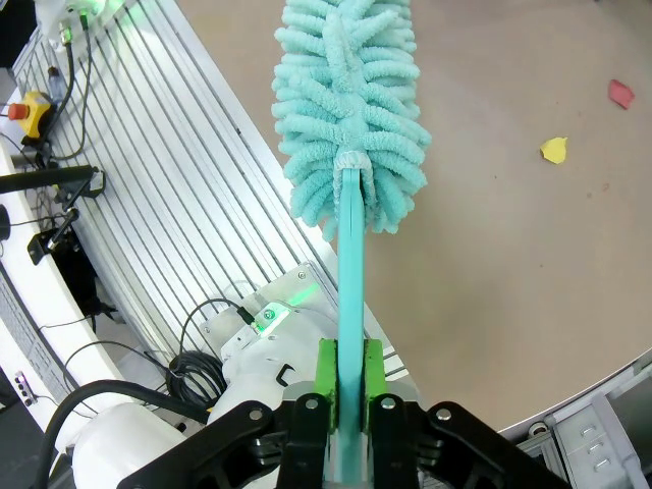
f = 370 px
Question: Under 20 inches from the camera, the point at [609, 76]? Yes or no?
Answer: yes

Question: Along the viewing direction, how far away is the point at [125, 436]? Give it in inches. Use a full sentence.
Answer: The z-distance from the camera to the point at [125, 436] is 9.5 inches.

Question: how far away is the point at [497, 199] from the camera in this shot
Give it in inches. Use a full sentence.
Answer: The point at [497, 199] is at a depth of 13.0 inches.

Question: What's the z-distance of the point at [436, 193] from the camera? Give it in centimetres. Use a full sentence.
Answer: From the lens, the point at [436, 193] is about 34.3 centimetres away.

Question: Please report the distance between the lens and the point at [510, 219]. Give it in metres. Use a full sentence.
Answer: In this image, the depth of the point at [510, 219] is roughly 0.330 metres.

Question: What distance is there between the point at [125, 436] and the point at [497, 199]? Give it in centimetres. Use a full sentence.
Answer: The distance separating the point at [125, 436] and the point at [497, 199] is roughly 39.5 centimetres.

